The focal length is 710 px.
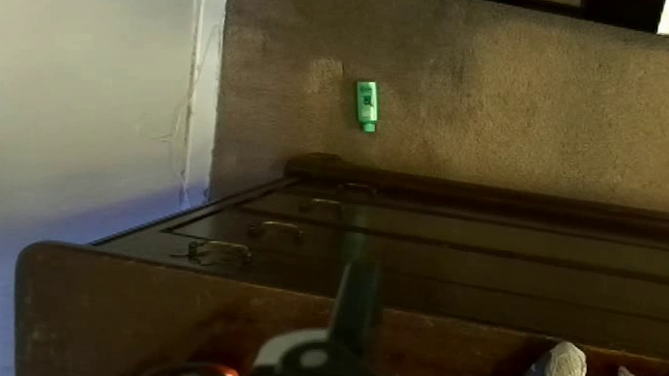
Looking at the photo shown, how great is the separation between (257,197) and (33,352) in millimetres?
437

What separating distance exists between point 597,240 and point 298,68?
696 mm

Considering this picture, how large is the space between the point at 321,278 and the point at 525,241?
1.273 ft

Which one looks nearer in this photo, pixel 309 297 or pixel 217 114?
pixel 309 297

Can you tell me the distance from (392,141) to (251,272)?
0.74m

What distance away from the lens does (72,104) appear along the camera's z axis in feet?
3.71

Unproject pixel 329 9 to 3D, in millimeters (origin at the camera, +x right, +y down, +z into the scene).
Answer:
(-7, -349, 1407)

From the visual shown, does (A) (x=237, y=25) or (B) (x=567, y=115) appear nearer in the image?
(B) (x=567, y=115)

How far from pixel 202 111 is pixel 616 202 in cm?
83.9

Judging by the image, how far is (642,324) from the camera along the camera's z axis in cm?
64.0

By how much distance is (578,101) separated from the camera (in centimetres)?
128.5

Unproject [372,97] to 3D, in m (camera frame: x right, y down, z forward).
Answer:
(0.076, -0.177, 1.388)

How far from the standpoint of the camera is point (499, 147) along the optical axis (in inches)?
52.78

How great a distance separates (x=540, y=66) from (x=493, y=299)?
0.74 m

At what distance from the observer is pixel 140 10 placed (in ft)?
4.12

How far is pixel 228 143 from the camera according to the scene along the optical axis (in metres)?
1.52

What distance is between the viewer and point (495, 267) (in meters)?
0.82

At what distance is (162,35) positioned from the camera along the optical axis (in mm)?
1333

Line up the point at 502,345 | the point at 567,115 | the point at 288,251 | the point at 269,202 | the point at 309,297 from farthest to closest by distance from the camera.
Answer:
1. the point at 567,115
2. the point at 269,202
3. the point at 288,251
4. the point at 309,297
5. the point at 502,345

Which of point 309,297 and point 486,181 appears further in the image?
point 486,181

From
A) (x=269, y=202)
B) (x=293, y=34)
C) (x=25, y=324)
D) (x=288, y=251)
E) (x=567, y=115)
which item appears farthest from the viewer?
(x=293, y=34)

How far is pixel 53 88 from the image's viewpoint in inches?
42.64

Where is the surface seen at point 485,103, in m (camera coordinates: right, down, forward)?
(0.290, -0.162, 1.336)
